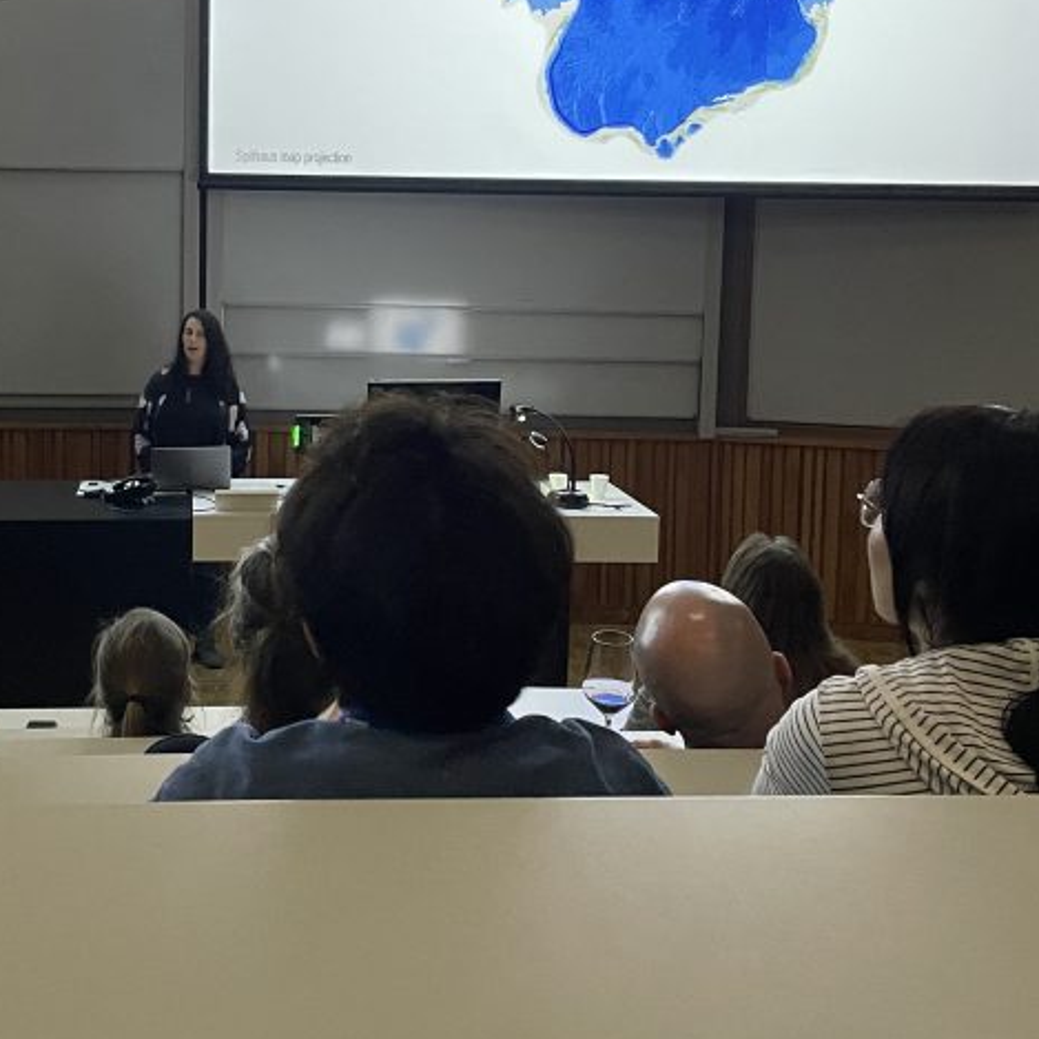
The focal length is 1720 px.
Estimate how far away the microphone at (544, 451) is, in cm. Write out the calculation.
Opposite edges: (526, 405), (579, 509)
Physical size across the view ≈ 37.3 cm
Size in the image = sqrt((579 - 526)^2 + (509 - 405)^2) = 117 px
Depth = focal length * physical size / size in the image = 1720 * 37.3 / 117 = 548.3 cm
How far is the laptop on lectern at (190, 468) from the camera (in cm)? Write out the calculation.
Opposite edges: (148, 471), (231, 468)
Physical size across the view ≈ 24.3 cm
Size in the image = sqrt((231 - 148)^2 + (471 - 468)^2) = 83 px
Depth = focal length * physical size / size in the image = 1720 * 24.3 / 83 = 503.6 cm
